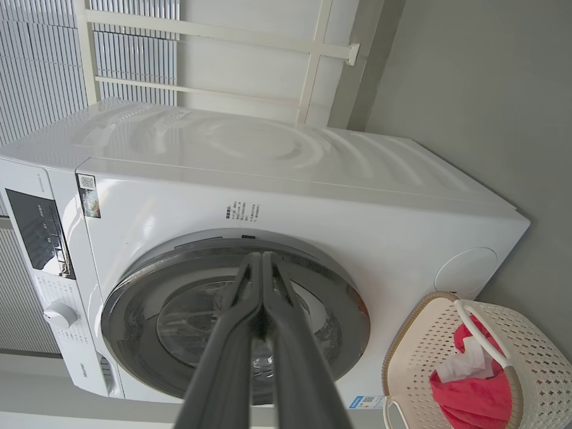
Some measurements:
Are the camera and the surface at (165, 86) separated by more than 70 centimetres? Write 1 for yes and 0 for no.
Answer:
1
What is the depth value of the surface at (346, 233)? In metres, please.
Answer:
0.458 metres
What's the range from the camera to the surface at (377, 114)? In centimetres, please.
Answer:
124.2 centimetres
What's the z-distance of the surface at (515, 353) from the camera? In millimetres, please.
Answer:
404 millimetres
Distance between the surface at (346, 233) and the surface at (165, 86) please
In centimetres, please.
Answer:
111.3 centimetres
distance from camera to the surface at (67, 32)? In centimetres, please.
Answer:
109.9 centimetres
